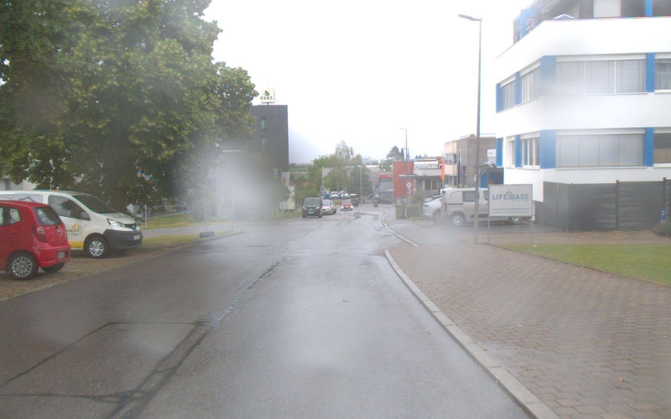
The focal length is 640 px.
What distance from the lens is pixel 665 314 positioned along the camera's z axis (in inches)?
311

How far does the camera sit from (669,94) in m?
28.9

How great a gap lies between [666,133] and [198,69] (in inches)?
1022

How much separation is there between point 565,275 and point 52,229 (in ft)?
33.4

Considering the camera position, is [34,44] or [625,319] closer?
[625,319]

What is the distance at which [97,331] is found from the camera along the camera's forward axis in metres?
7.42

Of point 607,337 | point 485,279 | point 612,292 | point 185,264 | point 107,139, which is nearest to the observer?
point 607,337

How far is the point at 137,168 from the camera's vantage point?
2274cm

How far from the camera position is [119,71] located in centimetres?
1705

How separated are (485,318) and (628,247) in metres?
12.7

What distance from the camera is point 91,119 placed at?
54.5ft

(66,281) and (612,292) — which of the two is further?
(66,281)

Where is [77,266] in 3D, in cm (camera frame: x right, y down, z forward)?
(-632, 132, 1547)

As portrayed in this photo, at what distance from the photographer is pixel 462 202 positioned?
30611 millimetres

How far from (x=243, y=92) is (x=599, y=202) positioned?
14867mm

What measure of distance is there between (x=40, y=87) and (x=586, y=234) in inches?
801

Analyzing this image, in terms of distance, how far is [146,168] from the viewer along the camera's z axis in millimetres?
22087

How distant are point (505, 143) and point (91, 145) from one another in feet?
86.2

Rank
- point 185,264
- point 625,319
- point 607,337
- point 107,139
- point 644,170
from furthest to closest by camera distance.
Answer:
1. point 644,170
2. point 107,139
3. point 185,264
4. point 625,319
5. point 607,337

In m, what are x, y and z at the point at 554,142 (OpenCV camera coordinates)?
(10.08, -2.94, 29.35)

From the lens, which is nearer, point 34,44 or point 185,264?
point 34,44

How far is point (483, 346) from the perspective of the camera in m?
6.72

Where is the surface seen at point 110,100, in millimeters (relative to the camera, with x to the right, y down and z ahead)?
(-6094, -2826, 17129)
